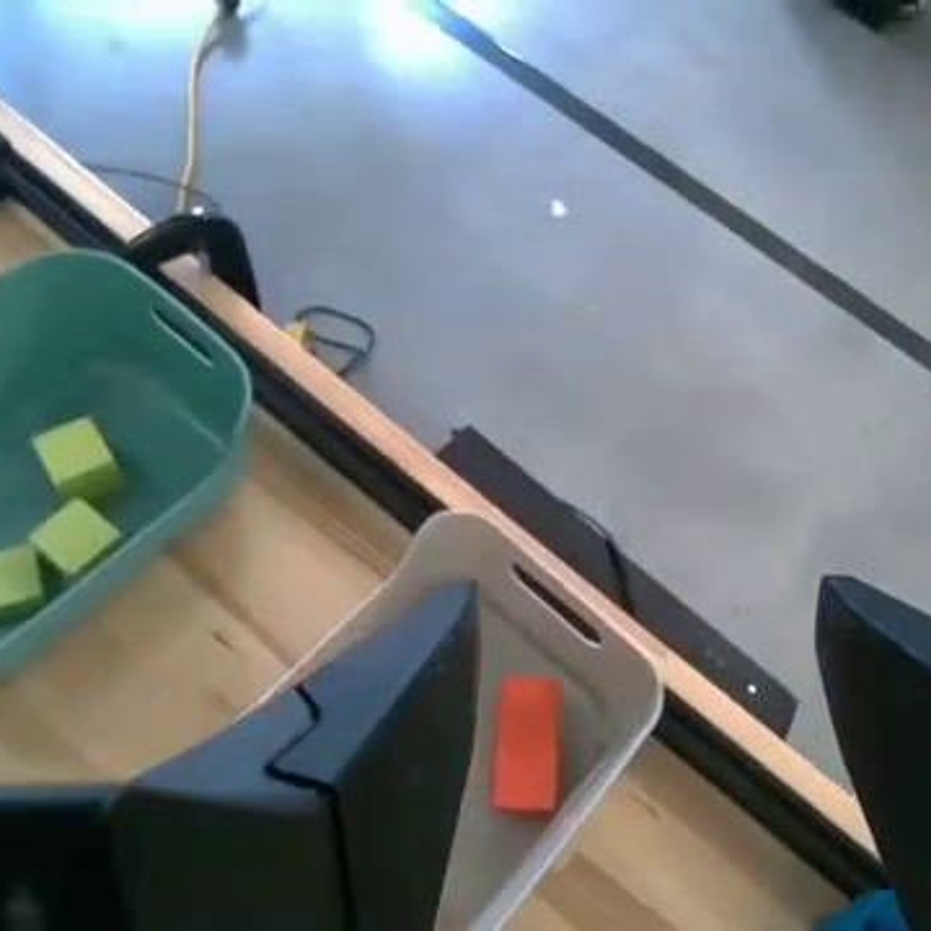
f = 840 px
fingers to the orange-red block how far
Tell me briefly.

That's about 320 mm.

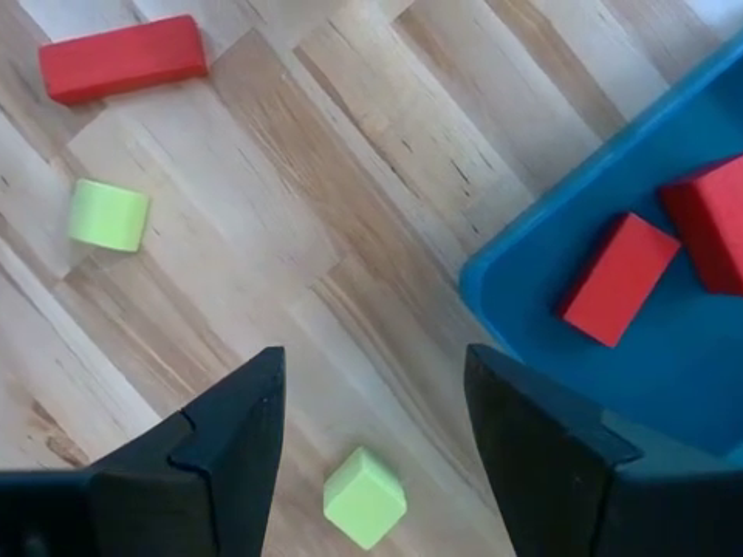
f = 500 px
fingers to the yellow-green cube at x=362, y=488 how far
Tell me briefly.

That's about 149 mm.

